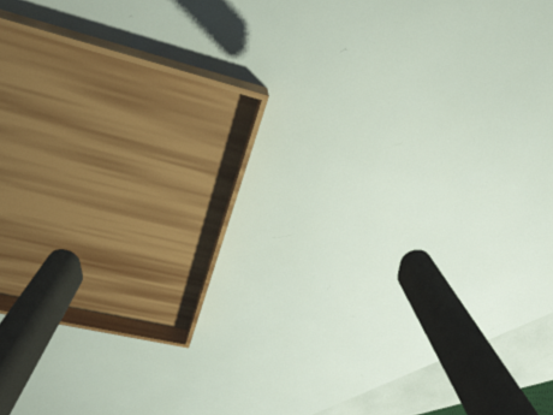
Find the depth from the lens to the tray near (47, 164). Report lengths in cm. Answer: The tray near (47, 164) sits about 16.6 cm away.
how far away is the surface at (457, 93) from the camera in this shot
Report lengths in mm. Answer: Around 168 mm.
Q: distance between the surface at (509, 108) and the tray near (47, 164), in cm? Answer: They're about 19.4 cm apart.
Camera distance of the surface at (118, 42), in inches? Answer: Its depth is about 5.8 in.
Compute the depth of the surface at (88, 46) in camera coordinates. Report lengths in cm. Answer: It's 13.6 cm away.
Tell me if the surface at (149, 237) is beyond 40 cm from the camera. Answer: no
